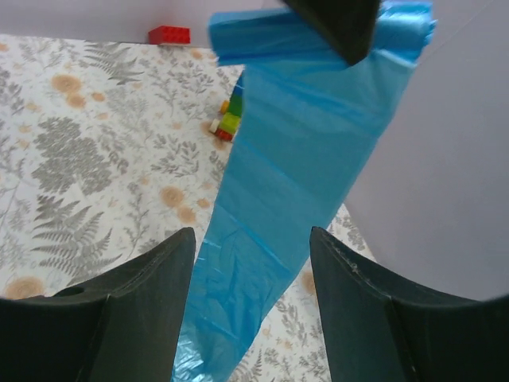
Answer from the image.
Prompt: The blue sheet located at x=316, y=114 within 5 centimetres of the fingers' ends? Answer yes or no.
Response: No

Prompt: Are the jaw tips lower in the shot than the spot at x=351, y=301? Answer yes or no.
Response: No

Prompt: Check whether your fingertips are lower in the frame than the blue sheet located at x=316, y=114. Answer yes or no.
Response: Yes

